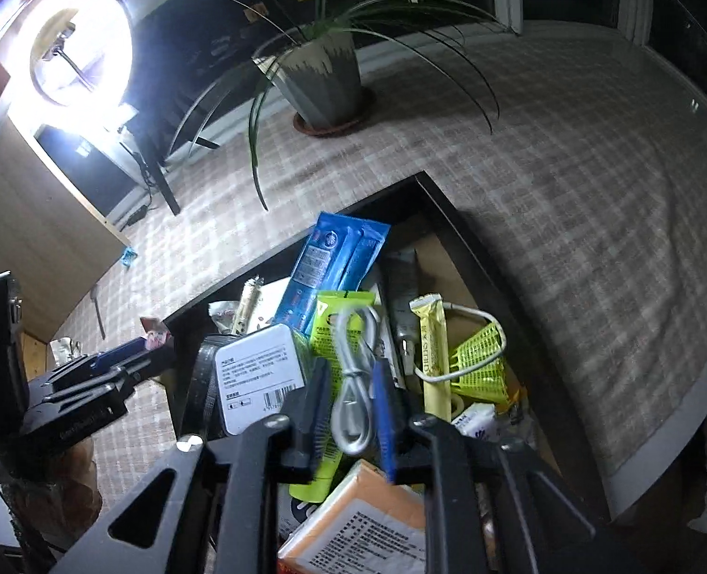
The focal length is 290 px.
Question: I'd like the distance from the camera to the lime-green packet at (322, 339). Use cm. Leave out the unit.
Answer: 19.2

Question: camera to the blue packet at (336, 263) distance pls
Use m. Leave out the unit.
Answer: 0.219

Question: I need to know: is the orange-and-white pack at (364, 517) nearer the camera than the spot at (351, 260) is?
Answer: Yes.

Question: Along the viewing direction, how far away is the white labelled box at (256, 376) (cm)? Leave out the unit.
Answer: 16.6

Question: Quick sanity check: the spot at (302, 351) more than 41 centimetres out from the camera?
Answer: No.

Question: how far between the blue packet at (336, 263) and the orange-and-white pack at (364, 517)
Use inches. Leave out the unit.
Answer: 6.8

